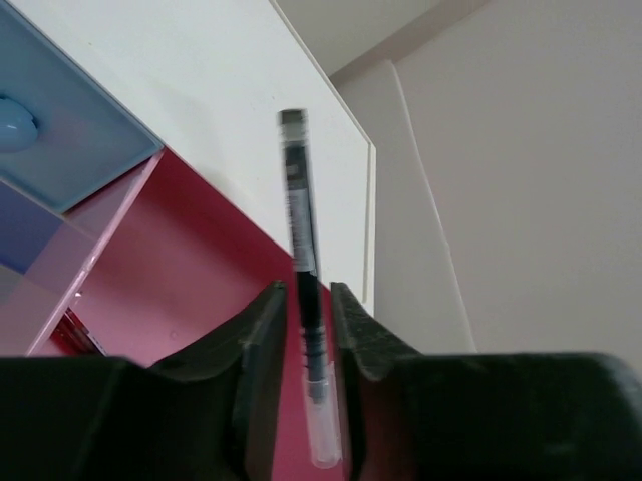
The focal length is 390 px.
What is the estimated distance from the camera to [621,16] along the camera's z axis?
1.472 ft

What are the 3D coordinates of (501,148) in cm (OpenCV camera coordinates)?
(23.1, -12.7, 50.9)

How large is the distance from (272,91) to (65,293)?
154mm

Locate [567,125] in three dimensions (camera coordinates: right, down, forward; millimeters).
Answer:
(294, -145, 469)

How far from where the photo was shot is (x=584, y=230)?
0.449 metres

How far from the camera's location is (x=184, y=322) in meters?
0.211

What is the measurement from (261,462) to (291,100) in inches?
7.72

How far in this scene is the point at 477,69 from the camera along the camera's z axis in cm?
53.5

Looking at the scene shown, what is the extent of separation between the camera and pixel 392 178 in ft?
1.935

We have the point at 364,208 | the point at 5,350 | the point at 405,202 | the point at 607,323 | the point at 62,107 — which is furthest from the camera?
the point at 405,202

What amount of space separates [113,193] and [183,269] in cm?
8.1

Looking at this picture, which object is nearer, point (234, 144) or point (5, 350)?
point (5, 350)

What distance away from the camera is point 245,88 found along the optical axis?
19.5 cm

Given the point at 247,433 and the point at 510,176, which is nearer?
the point at 247,433

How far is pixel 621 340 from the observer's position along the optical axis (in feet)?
1.378

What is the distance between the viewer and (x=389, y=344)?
85 mm

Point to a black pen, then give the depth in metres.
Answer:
(299, 221), 0.144 metres

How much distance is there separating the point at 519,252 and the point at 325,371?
411 mm
